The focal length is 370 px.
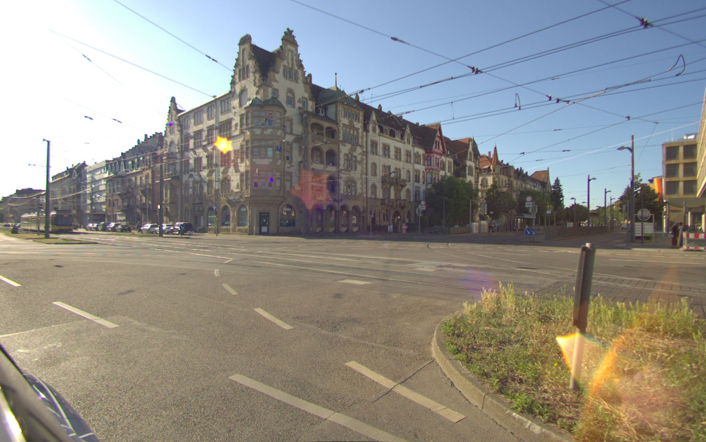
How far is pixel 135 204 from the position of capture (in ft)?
241

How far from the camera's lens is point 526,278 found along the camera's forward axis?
1029 cm

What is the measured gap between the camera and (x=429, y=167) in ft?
237

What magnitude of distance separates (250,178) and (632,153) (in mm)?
38065

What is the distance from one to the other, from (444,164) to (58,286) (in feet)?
252

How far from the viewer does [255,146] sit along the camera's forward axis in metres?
44.0

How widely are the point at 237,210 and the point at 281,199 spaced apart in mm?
6905

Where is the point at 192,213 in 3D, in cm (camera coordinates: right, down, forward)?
(-2357, -89, 5565)

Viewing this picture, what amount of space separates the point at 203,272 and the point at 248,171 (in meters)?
33.9

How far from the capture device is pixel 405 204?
65034mm

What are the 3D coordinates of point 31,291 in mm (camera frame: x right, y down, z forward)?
(-7231, 1582, 8395)

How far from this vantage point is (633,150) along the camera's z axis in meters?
31.6

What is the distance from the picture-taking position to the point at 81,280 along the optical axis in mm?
9946

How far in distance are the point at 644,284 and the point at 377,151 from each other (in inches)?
2073

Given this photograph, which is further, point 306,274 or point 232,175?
point 232,175

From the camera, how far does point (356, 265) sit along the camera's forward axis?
13.7 m

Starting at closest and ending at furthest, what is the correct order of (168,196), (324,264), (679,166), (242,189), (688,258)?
(324,264), (688,258), (242,189), (168,196), (679,166)

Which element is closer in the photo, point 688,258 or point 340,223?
point 688,258

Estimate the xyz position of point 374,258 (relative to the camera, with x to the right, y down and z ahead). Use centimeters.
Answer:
(126, 173, 1693)

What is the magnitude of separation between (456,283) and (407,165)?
6008 centimetres

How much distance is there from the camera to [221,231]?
50.0m

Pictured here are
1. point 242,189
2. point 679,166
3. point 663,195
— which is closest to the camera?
point 663,195
